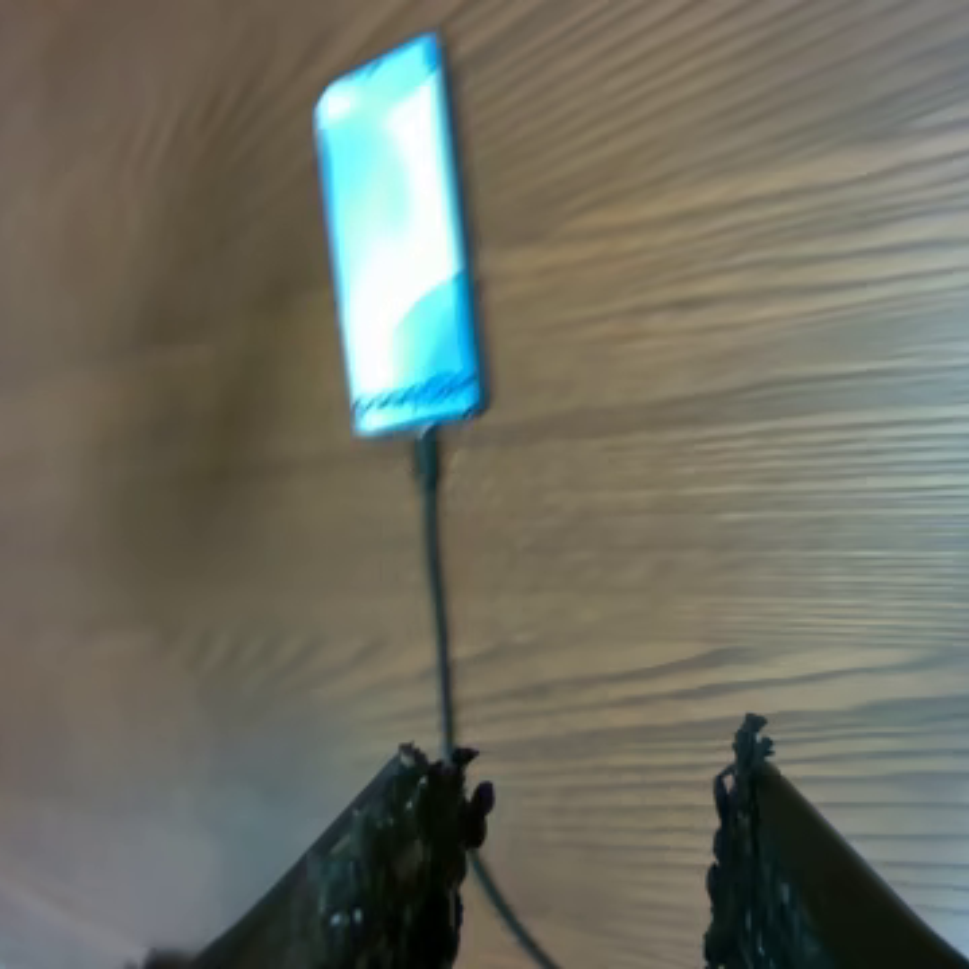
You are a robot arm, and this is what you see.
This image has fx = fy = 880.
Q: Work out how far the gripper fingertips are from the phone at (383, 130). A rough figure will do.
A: 34 cm
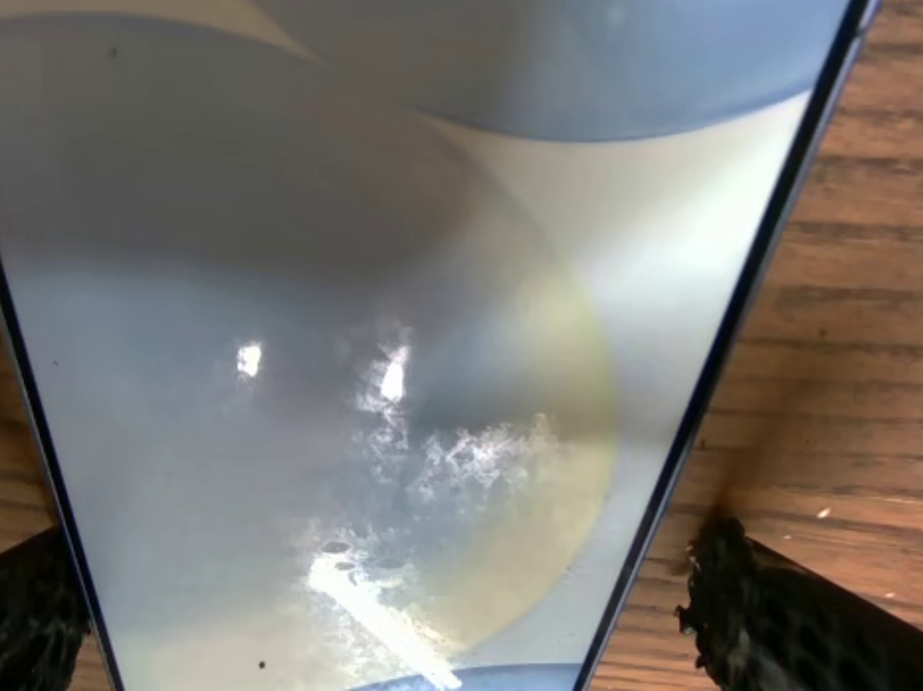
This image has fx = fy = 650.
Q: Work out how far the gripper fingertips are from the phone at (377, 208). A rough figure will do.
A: 6 cm
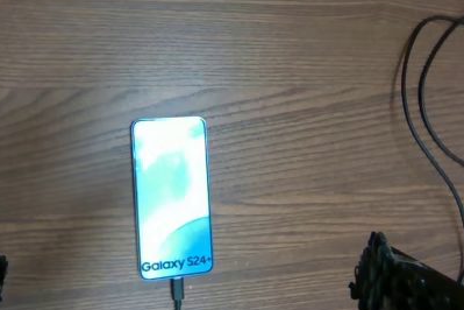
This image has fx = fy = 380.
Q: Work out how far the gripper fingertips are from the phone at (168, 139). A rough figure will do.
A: 28 cm
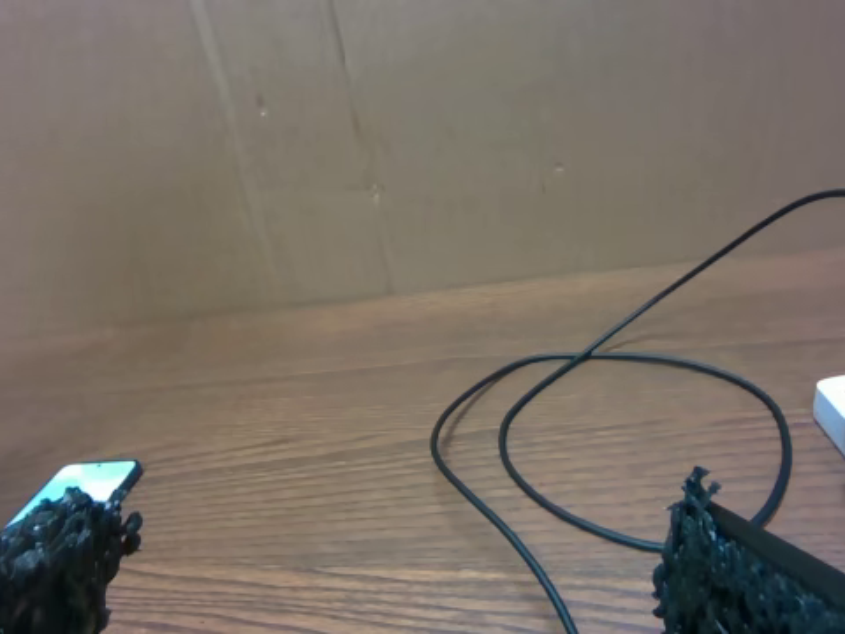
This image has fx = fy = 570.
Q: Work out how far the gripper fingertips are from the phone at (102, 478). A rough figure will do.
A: 42 cm
